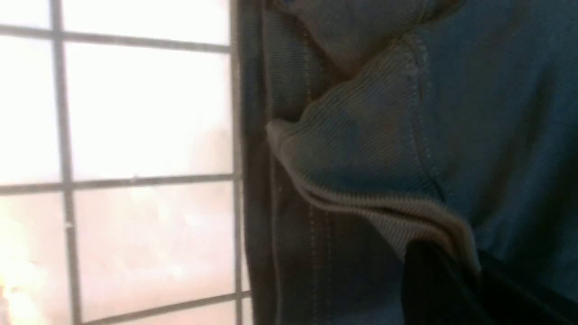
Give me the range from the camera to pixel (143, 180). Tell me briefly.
The estimated depth of pixel (143, 180) from the camera is 11.6 cm.

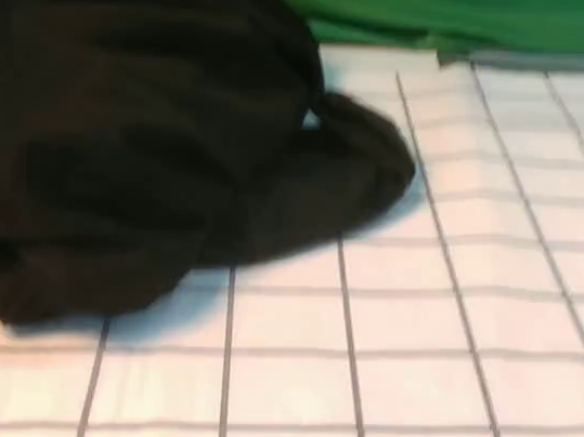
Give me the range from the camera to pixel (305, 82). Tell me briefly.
The estimated depth of pixel (305, 82) from the camera is 49.6 cm.

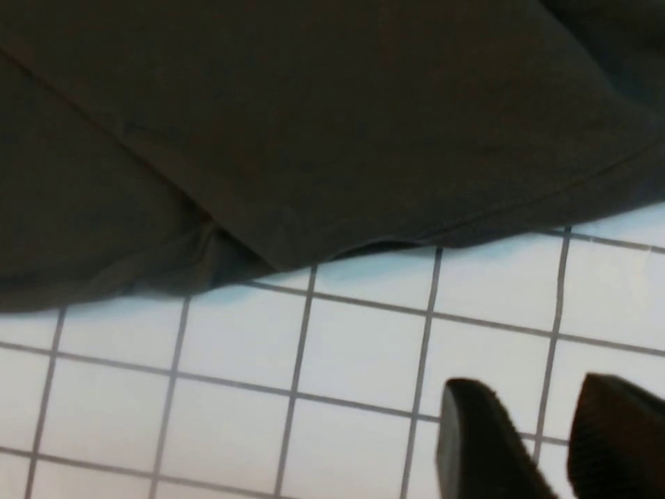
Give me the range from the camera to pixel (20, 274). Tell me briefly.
The estimated depth of pixel (20, 274) from the camera is 24.2 cm.

